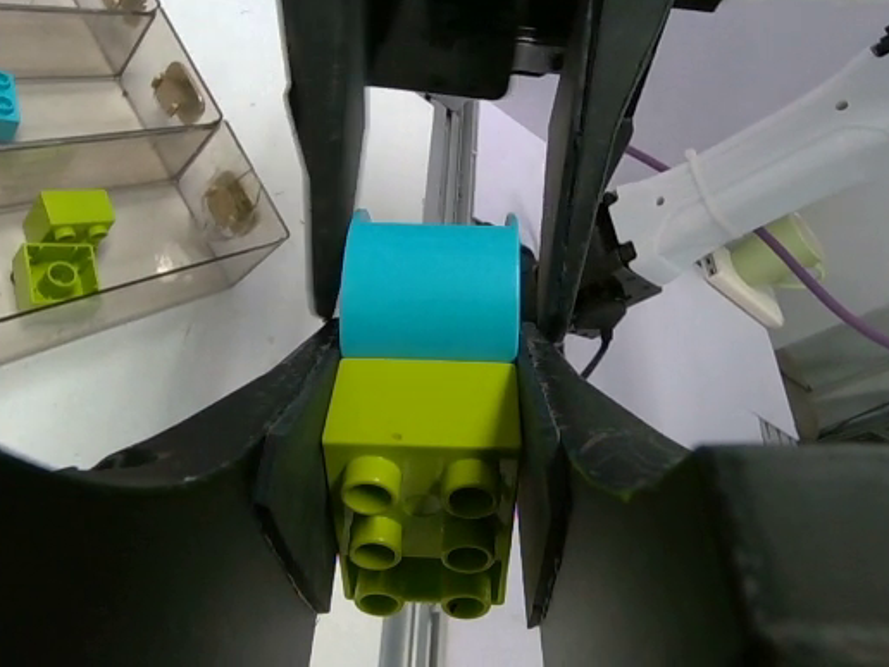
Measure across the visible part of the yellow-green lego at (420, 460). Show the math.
Actual span ~ 4.3 cm
Opposite edges: (415, 600), (424, 361)
Span in pixels = sqrt((424 - 415)**2 + (600 - 361)**2) = 239 px
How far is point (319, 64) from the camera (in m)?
0.131
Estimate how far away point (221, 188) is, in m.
0.400
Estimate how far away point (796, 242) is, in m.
0.940
